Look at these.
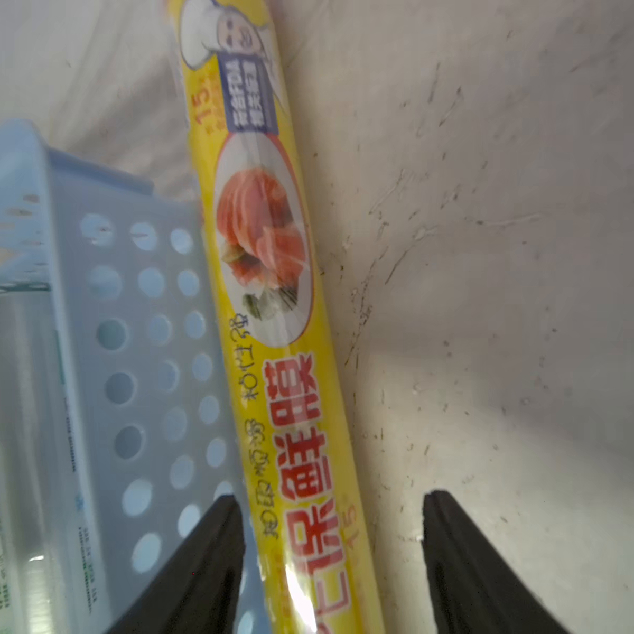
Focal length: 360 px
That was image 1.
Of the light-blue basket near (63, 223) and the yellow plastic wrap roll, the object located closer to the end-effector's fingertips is the yellow plastic wrap roll.
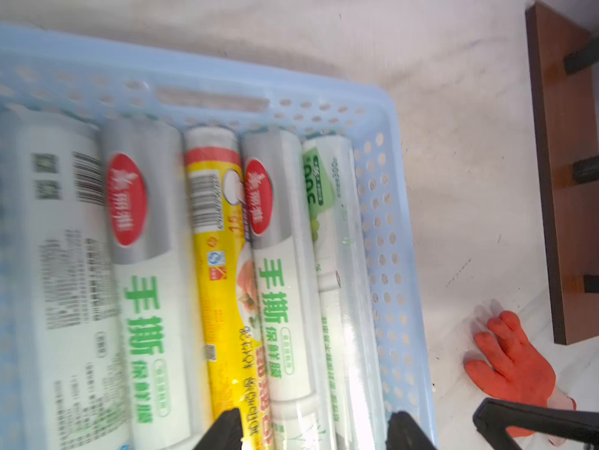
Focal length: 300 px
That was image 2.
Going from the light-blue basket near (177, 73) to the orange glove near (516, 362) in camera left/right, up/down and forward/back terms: 32 cm right, 21 cm down and 21 cm forward.
